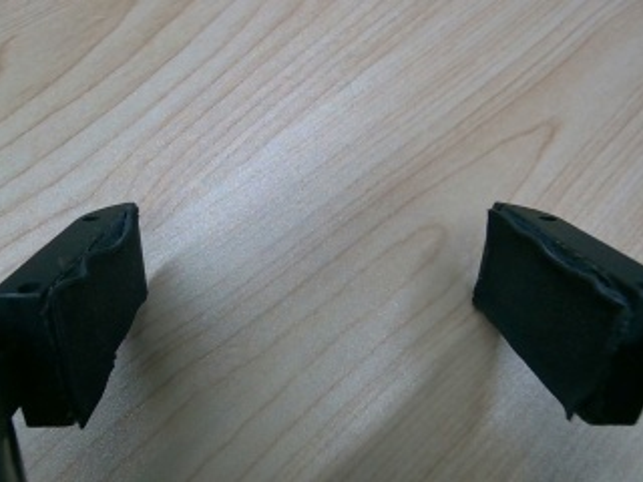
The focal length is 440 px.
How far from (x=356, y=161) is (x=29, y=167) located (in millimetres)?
88

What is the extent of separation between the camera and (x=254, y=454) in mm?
88

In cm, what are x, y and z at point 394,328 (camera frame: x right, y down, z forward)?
(1.6, 2.0, 10.1)

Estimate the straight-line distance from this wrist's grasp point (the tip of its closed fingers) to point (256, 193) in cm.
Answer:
2.2

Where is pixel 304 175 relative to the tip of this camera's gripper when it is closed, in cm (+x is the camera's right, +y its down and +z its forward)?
(-0.4, -1.9, 0.3)

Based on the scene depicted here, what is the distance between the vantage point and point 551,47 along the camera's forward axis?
14.2cm

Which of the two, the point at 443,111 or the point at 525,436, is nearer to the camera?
the point at 525,436

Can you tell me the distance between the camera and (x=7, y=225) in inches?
4.02

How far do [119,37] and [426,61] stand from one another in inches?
3.76

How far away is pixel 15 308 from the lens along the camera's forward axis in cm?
5.7

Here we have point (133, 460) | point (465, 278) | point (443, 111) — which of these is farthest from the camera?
point (443, 111)

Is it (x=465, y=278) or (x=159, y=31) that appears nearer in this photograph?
(x=465, y=278)

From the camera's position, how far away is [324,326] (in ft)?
0.328

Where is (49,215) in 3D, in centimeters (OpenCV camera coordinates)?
(-6.9, -0.6, 10.4)

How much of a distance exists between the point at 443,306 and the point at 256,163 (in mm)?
59

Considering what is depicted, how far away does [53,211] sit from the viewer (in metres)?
0.105

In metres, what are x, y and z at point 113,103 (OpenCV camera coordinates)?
(-0.060, -0.040, 0.120)

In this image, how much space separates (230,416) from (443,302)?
5.5cm

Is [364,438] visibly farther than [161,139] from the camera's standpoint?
No

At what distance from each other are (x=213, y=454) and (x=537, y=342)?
65 millimetres

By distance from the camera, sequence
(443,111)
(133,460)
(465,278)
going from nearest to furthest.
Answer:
(133,460) < (465,278) < (443,111)

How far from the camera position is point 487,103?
130 millimetres

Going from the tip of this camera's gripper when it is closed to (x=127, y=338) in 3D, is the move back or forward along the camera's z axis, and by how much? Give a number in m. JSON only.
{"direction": "back", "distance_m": 0.018}

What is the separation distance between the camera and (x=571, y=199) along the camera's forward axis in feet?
0.391

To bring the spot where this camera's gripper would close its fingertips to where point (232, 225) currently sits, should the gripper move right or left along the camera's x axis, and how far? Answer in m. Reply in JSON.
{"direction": "left", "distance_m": 0.022}

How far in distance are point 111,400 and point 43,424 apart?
0.087 ft

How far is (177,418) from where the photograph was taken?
0.089 metres
